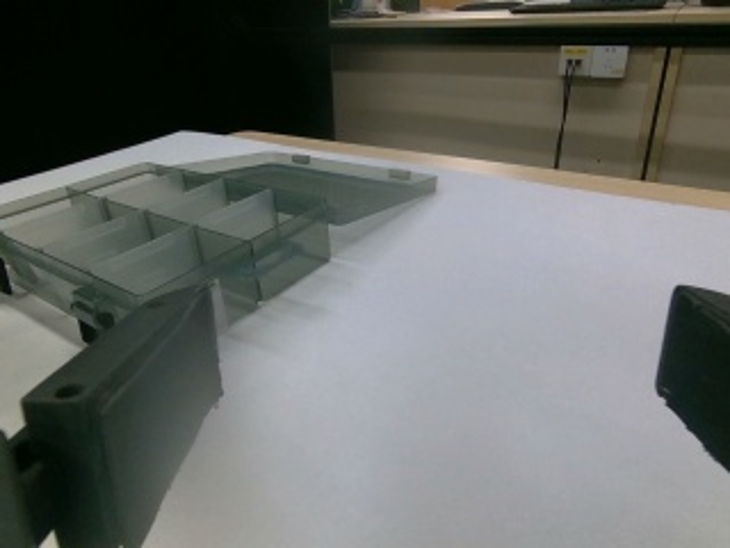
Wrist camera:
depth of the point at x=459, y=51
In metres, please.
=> 1.461m
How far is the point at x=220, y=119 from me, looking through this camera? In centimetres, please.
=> 111.5cm
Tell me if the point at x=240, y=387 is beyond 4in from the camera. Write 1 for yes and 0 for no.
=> 1
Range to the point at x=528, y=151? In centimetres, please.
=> 147.9cm
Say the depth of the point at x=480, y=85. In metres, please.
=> 1.472m
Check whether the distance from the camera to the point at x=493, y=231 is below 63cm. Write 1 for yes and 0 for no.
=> 1
